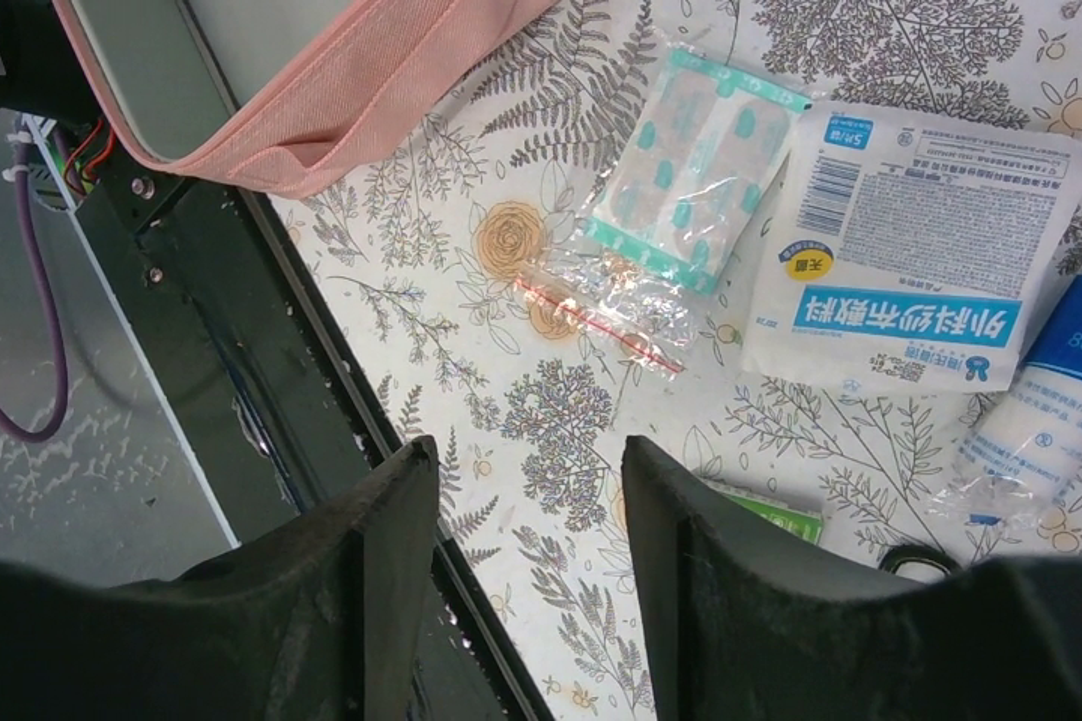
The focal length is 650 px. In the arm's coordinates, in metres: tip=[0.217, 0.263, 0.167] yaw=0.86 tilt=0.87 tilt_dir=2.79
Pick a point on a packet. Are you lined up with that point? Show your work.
Packet: pixel (927, 202)
Where the gripper would land if it went straight down: (673, 381)
Error right in the image ≈ 0.098 m
Error up in the image ≈ 0.072 m
Image right, in the arm's axes = (cos(yaw), sin(yaw)) = (cos(0.86), sin(0.86)) = (0.652, 0.758)
Image up, in the arm's axes = (-sin(yaw), cos(yaw)) = (-0.758, 0.652)
Move = error right * image right + error up * image up = 0.098 * (0.652, 0.758) + 0.072 * (-0.758, 0.652) = (0.009, 0.121) m
Goal = tip + move = (0.217, 0.263) + (0.009, 0.121) = (0.226, 0.384) m
Distance to move = sqrt(0.009^2 + 0.121^2) = 0.121 m
Lined up (within 0.02 m)? 0.121 >= 0.02, so no
